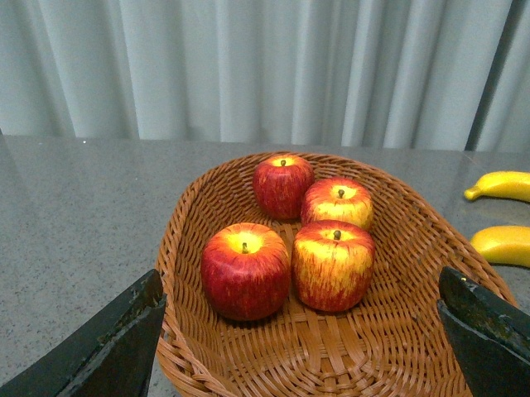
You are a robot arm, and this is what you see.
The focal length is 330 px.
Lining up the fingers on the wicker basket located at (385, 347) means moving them 79 mm right and 141 mm down.
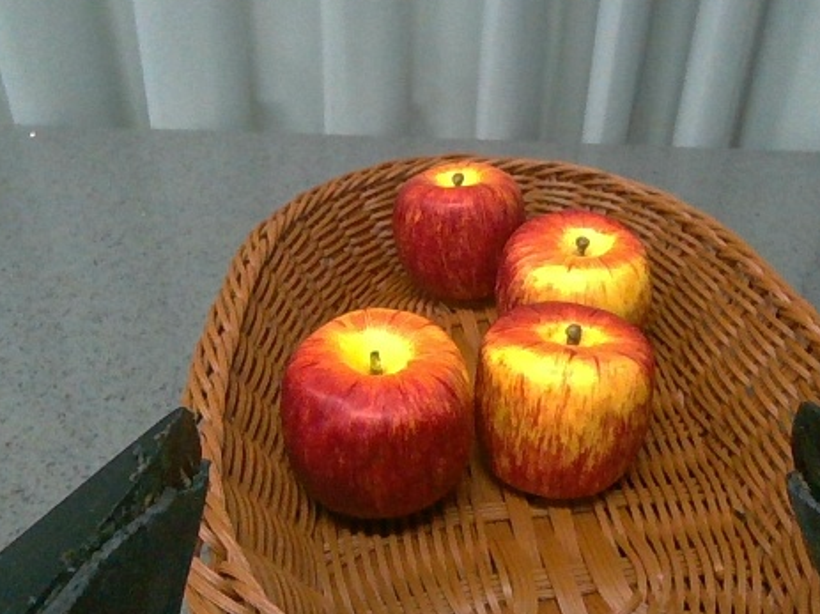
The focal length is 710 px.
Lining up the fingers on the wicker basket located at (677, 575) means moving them 79 mm right and 140 mm down.
